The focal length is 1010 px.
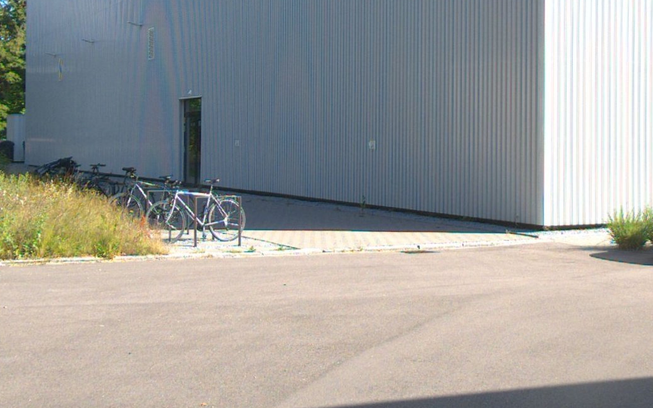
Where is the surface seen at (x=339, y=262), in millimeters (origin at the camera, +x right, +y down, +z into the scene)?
(168, 749, 13638)

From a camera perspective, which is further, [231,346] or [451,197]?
[451,197]

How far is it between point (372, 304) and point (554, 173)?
9666 millimetres

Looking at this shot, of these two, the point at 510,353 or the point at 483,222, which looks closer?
the point at 510,353

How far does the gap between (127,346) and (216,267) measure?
5503 millimetres

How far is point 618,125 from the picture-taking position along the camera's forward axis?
19.0m

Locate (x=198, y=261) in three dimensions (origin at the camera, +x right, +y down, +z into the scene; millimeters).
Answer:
(-1746, 740, 13876)

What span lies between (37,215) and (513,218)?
9.16 m

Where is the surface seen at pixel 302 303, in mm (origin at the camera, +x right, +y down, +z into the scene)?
(-232, 882, 9589)

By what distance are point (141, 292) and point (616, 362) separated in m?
4.81

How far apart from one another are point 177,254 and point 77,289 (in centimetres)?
392

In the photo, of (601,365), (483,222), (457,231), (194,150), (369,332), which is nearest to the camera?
(601,365)

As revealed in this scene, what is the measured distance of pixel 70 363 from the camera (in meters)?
6.91

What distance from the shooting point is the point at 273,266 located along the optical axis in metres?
13.1

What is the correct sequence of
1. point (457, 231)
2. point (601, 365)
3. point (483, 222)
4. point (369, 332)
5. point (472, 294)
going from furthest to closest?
point (483, 222), point (457, 231), point (472, 294), point (369, 332), point (601, 365)

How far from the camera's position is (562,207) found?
60.6ft

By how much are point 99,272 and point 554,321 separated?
224 inches

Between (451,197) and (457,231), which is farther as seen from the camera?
(451,197)

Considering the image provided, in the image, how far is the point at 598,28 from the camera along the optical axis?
18683mm

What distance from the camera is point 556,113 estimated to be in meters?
18.3

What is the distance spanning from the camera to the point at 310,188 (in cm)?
2674

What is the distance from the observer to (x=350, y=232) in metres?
18.3

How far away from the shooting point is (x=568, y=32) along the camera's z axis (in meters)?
18.4
